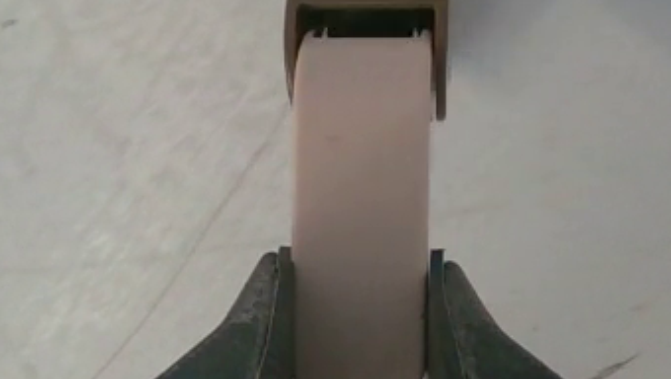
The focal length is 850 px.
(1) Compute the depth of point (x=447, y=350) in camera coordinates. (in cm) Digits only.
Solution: 10.5
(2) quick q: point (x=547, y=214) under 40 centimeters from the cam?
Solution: Yes
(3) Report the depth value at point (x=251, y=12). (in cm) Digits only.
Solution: 21.4
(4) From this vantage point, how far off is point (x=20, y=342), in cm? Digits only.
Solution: 30.4
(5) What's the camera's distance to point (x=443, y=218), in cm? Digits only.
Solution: 22.6
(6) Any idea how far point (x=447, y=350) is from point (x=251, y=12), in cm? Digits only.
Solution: 13.1
